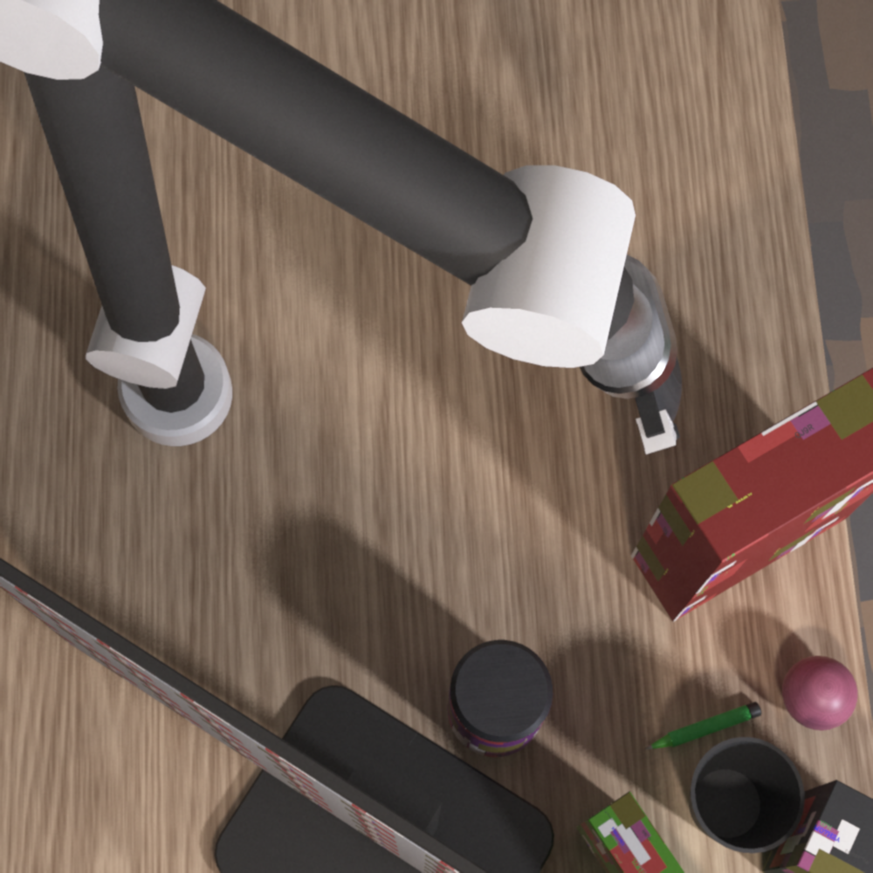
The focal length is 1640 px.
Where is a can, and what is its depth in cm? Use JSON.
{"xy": [498, 697], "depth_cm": 117.0}
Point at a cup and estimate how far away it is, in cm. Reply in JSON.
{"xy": [746, 795], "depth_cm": 125.6}
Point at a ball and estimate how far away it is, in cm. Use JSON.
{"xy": [820, 692], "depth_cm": 122.8}
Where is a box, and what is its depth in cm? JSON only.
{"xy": [760, 499], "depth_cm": 109.9}
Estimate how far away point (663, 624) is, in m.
1.298
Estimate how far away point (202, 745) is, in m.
1.267
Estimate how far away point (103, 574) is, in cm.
130.5
